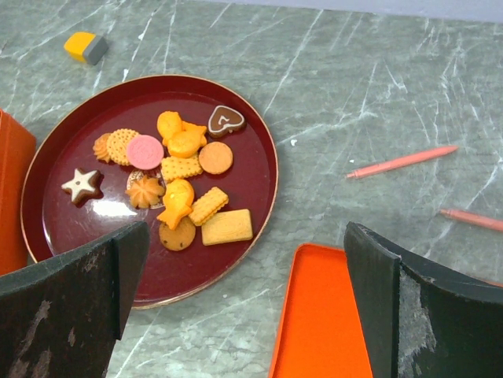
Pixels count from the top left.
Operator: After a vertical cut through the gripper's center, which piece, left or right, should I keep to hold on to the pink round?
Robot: left
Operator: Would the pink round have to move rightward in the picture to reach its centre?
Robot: yes
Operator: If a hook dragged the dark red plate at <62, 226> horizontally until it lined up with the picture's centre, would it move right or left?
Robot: right
